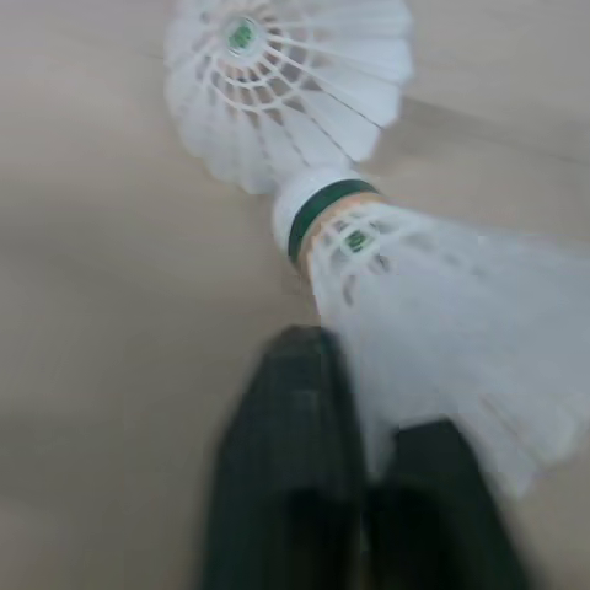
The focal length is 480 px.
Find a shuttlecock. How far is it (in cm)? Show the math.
Location: (283, 86)
Edges: (166, 97), (400, 97)
Span in pixels = 400 - 166 = 234 px
True span: about 7.4 cm
Depth = focal length * true span / span in pixels = 480 * 7.4 / 234 = 15.2 cm
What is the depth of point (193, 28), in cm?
15.2
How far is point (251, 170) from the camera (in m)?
0.144
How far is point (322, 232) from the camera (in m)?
0.111
